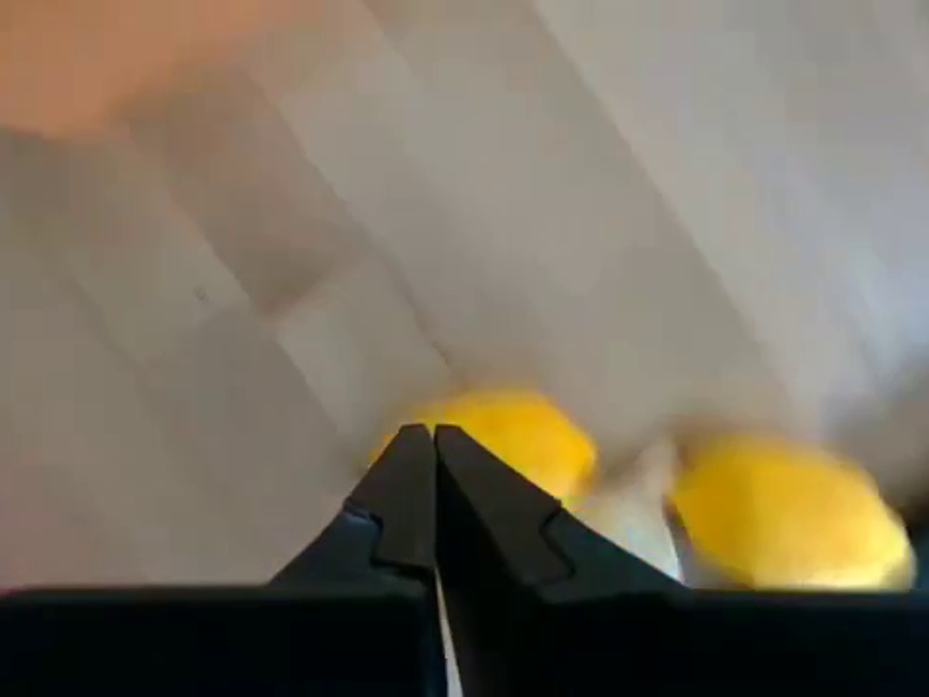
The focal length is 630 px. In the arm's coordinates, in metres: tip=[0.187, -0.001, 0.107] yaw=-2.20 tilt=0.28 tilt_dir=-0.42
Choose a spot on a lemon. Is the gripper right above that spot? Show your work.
Lemon: pixel (509, 434)
Going straight down, the gripper lands at: (432, 372)
Offset right in the picture ≈ 0.025 m
Offset up in the picture ≈ -0.018 m
Picture right, in the arm's axes = (cos(yaw), sin(yaw)) = (cos(-2.20), sin(-2.20)) = (-0.589, -0.808)
Picture up, in the arm's axes = (-sin(yaw), cos(yaw)) = (0.808, -0.589)
Move = offset right × picture right + offset up × picture up = 0.025 × (-0.589, -0.808) + (-0.018) × (0.808, -0.589) = (-0.029, -0.010) m
Target = tip + move = (0.187, -0.001) + (-0.029, -0.010) = (0.158, -0.011) m
Distance to move = √((-0.029)² + (-0.010)²) = 0.031 m
Lined up (within 0.02 m)? 0.031 ≥ 0.02, so no
